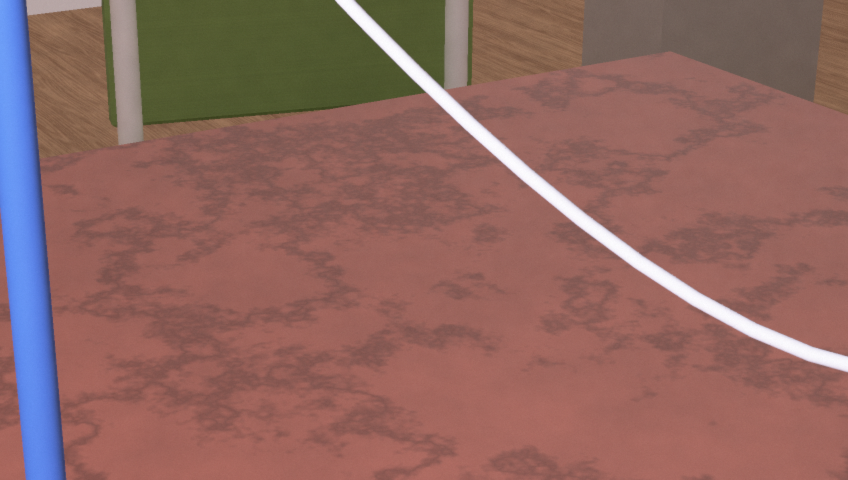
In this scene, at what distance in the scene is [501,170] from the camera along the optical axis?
1.057 m

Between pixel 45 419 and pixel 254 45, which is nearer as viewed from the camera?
pixel 45 419

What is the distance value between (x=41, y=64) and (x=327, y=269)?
3.358 metres

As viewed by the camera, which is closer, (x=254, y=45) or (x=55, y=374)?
(x=55, y=374)

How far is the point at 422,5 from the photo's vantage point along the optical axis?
186.9 cm

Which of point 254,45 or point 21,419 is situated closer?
point 21,419

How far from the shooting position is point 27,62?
469mm

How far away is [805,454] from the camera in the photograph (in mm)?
714

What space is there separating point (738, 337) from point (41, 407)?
42.2cm

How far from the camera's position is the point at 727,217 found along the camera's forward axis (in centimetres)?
98.1

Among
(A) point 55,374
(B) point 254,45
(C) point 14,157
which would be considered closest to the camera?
(C) point 14,157

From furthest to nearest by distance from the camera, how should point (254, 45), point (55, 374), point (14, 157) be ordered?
point (254, 45)
point (55, 374)
point (14, 157)

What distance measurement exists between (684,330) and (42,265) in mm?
422

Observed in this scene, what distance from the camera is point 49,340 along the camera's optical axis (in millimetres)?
501

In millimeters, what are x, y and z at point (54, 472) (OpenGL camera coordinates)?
(-116, -73, -516)

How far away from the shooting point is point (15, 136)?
0.474m

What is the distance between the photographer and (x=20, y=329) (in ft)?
1.630

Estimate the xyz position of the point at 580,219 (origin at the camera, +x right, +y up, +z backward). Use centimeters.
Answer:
(3.8, 0.5, -40.0)

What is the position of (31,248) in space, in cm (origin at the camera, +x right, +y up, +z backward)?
(-11.7, -0.3, -48.7)

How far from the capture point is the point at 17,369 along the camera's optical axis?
50.4 centimetres

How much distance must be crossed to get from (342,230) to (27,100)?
1.608 feet

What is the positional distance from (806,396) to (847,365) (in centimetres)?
39.6

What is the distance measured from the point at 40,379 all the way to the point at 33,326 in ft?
0.059
